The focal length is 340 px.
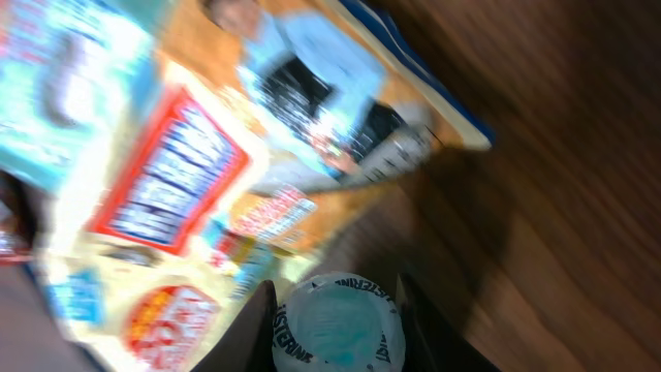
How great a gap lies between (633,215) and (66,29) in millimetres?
273

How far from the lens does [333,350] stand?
0.070 meters

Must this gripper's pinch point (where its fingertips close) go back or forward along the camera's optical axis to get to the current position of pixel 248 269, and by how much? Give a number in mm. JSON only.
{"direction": "forward", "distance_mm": 65}

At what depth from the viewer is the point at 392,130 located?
0.106m

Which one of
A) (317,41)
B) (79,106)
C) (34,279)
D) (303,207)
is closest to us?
(317,41)

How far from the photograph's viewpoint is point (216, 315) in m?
0.151

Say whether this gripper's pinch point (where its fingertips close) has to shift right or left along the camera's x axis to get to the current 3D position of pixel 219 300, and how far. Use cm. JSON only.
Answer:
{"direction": "left", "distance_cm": 4.9}

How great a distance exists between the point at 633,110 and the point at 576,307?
101 mm

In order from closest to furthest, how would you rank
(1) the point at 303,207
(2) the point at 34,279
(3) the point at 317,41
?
(3) the point at 317,41
(1) the point at 303,207
(2) the point at 34,279

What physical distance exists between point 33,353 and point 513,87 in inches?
12.68

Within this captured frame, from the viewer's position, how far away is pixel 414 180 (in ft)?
0.560

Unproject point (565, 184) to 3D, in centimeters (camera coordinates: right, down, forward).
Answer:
(11.7, 0.0, 16.4)

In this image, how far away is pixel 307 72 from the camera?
0.106m

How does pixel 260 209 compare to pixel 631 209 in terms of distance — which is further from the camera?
pixel 631 209

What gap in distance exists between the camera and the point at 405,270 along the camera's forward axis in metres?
0.179

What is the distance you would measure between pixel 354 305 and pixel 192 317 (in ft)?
0.341

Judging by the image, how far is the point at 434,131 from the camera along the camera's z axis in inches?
4.47

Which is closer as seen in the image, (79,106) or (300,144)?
(300,144)

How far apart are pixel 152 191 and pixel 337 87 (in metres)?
0.090

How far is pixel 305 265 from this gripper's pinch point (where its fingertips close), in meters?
0.081

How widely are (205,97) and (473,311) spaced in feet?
0.551

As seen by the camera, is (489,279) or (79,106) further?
(489,279)

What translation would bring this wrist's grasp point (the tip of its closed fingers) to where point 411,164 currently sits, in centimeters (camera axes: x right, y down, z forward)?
(2.9, -4.2, 1.9)

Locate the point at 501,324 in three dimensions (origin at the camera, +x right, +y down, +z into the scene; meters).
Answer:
(0.094, 0.076, 0.179)

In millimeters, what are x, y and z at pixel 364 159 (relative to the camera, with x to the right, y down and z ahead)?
(12, -8, 109)

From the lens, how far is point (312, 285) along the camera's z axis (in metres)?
0.079

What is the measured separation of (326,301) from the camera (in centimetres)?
7.7
